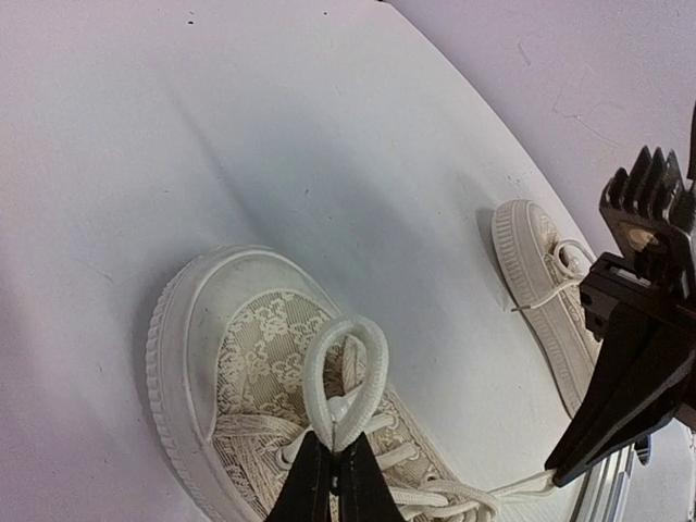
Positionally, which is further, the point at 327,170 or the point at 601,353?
the point at 327,170

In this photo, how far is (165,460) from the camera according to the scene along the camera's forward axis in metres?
0.134

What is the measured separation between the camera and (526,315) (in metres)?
0.320

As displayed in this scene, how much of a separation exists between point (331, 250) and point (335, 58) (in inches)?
9.97

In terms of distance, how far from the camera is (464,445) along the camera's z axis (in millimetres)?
219

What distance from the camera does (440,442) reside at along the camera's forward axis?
212mm

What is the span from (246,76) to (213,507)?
0.299 m

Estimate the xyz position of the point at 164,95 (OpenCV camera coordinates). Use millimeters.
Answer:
(-124, -113, 227)

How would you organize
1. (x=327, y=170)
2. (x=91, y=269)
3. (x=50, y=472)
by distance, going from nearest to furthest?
(x=50, y=472) → (x=91, y=269) → (x=327, y=170)

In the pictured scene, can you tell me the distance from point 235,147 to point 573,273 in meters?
0.313

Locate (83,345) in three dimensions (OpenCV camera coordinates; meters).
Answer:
(-0.116, 0.041, 0.137)

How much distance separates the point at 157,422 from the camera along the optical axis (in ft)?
0.424

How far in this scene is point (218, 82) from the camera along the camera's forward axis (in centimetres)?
26.0

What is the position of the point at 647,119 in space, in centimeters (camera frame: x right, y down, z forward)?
(50.4, -22.0, 42.9)

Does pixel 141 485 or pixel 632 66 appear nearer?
pixel 141 485

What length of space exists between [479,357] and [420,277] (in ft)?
0.259

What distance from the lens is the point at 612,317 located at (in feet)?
0.439

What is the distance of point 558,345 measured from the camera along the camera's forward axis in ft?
0.997

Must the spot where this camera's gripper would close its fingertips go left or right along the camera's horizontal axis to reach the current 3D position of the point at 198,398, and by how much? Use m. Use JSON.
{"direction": "left", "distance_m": 0.049}

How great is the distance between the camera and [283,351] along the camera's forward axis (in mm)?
148

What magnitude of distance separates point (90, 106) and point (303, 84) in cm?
19.0

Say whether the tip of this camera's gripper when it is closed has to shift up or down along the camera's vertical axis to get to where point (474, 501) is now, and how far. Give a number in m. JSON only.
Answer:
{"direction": "down", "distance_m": 0.045}

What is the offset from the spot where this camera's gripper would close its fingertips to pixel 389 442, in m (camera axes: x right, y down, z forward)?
(0.020, 0.022, 0.039)

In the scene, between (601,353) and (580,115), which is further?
(580,115)

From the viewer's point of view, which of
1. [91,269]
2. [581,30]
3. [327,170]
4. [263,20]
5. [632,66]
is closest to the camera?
[91,269]

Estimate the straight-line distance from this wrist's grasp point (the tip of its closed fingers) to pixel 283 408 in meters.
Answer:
0.054

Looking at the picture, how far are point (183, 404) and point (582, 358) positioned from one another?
0.332 m
